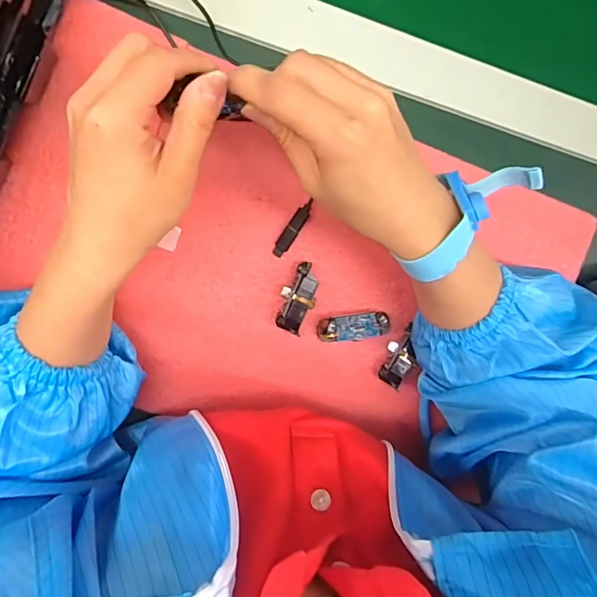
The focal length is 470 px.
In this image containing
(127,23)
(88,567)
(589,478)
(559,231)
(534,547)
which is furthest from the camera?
(559,231)

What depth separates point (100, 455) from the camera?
12.28 inches

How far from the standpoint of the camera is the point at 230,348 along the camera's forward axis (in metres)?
0.375

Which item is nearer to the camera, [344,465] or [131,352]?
[344,465]

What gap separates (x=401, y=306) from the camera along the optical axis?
39.3 cm

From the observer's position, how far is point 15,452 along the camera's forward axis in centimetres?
25.9

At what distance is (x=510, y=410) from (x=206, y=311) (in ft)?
0.742

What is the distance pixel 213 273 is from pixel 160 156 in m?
0.145

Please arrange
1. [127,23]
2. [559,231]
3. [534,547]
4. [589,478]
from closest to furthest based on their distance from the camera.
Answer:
1. [534,547]
2. [589,478]
3. [127,23]
4. [559,231]

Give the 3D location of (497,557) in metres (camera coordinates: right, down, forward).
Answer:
(0.091, 0.118, 0.216)

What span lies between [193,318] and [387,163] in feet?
0.667

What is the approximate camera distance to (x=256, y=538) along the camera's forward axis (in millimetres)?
223

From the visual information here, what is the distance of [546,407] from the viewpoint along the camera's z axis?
29.5cm

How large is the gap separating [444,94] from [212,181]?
0.196 m

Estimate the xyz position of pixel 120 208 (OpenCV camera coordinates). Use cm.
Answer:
(-8.4, -4.3, 22.4)

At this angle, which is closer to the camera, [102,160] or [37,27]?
[102,160]

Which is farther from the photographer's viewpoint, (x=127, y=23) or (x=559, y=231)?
(x=559, y=231)

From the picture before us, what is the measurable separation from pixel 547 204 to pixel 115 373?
361 mm

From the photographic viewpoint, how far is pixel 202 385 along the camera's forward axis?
14.82 inches

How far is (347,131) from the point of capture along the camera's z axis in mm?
214

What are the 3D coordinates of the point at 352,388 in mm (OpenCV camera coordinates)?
(45, 76, 399)

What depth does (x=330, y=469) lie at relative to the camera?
0.951 feet
